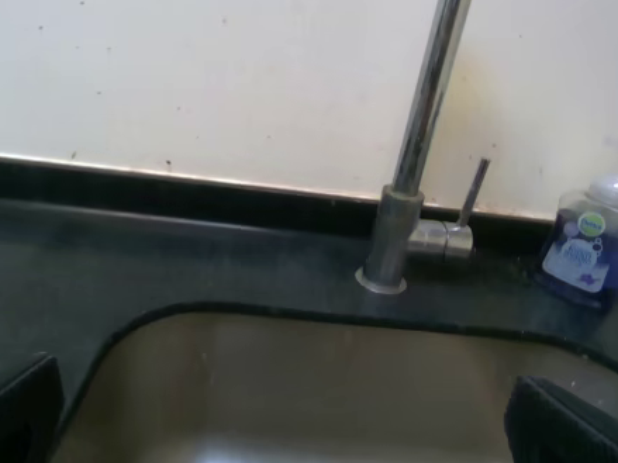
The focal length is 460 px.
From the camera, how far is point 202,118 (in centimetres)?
42.8

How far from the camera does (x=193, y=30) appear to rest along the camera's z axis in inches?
15.56

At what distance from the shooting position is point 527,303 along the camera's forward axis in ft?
1.312

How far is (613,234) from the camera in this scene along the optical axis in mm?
393

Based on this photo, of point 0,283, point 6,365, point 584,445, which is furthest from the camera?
point 0,283

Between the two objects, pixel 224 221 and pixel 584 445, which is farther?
pixel 224 221

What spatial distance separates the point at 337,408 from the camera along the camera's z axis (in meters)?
0.324

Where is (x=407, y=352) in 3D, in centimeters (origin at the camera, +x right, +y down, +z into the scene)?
(7.3, 9.1, 34.8)

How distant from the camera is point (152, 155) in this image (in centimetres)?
44.0

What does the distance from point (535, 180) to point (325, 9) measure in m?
0.267

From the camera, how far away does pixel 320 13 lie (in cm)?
39.7

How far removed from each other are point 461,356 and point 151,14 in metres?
0.379

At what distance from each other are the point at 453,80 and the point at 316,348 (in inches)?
10.64

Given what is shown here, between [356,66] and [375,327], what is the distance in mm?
231

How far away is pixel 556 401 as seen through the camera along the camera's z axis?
0.084 m

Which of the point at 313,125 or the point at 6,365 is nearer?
the point at 6,365

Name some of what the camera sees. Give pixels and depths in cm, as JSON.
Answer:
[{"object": "tap", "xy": [420, 138], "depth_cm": 34.6}, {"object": "back wall", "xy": [187, 68], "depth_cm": 40.8}]

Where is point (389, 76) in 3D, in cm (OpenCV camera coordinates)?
(7.3, -14.1, 42.2)
